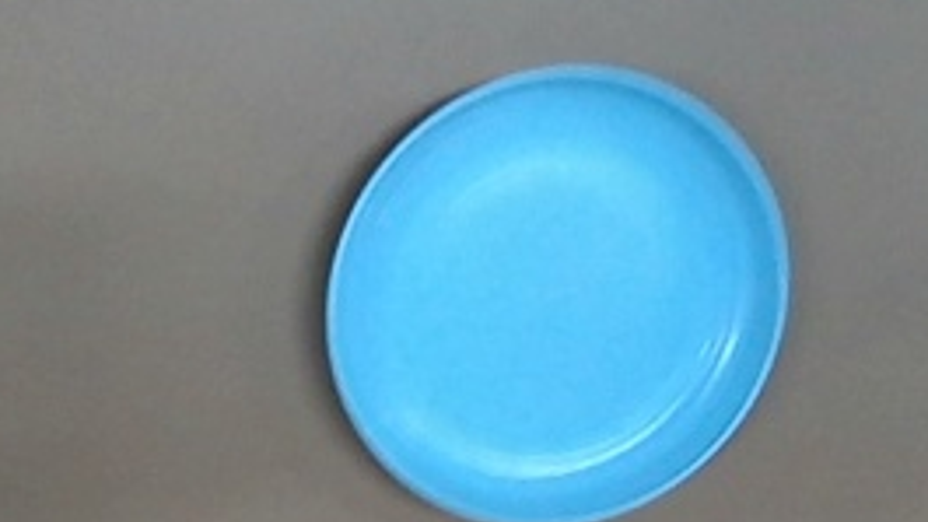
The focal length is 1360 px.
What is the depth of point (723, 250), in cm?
58.2
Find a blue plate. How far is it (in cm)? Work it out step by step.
Position in the image: (558, 285)
Opposite edges: (330, 297), (786, 297)
Apparent span = 786 − 330 = 456 px
Actual span ≈ 19.4 cm
Distance from the camera = focal length × actual span / apparent span = 1360 × 19.4 / 456 = 57.9 cm
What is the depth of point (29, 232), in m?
0.556
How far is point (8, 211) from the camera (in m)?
0.553
